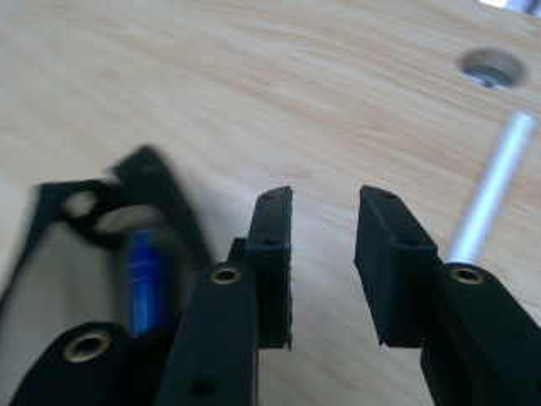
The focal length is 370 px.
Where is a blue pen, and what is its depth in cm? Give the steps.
Location: (141, 274)
Endpoints: (131, 283), (169, 283)
Apparent size = 169 - 131 = 38 px
True size ~ 1.9 cm
Distance from the camera = focal length * true size / apparent size = 370 * 1.9 / 38 = 18.5 cm
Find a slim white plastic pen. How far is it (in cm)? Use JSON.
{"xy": [492, 185], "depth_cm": 21.9}
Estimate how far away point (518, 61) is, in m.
0.29
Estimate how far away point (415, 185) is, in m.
0.23
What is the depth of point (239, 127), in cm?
27.3
